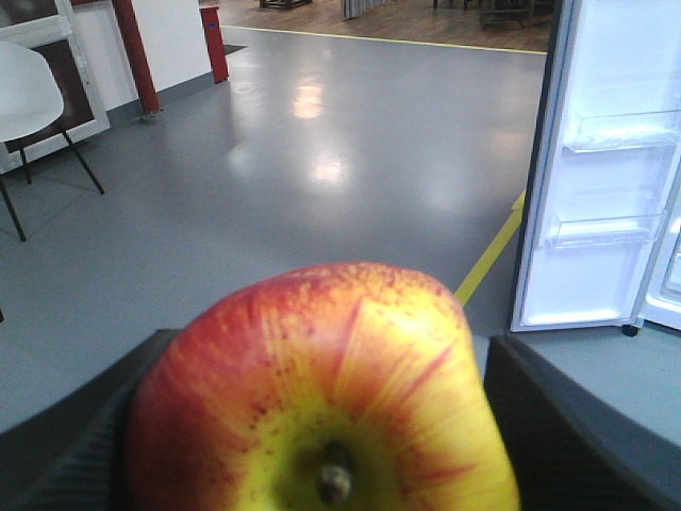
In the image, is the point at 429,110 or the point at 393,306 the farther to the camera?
the point at 429,110

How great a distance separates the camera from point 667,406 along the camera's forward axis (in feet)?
4.756

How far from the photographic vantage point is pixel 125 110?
3.525 meters

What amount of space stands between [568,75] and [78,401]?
1291mm

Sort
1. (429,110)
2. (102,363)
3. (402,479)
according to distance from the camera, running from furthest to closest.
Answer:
(429,110) > (102,363) > (402,479)

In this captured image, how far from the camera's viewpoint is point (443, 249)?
215.1cm

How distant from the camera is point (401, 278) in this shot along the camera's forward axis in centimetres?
10.2

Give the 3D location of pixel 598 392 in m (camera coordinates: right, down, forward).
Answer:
(0.731, 0.432, 1.491)

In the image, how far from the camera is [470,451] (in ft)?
0.288

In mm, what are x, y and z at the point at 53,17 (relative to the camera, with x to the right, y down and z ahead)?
(-1552, -1208, 2884)

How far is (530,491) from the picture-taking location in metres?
0.090

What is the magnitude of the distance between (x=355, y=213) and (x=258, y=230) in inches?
18.00

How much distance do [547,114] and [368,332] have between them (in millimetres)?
1310

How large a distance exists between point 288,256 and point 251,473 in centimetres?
210.9

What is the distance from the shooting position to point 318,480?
0.090m

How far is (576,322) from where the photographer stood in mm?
1614

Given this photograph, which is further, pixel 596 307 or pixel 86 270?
pixel 86 270

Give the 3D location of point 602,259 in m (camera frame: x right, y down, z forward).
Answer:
(0.748, 0.058, 1.501)

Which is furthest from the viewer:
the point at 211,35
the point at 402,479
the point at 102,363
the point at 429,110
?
the point at 211,35

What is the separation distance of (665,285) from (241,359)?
6.167 feet

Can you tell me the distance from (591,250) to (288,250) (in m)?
1.182

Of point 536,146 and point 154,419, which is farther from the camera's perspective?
point 536,146

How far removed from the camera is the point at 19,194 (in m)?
2.864
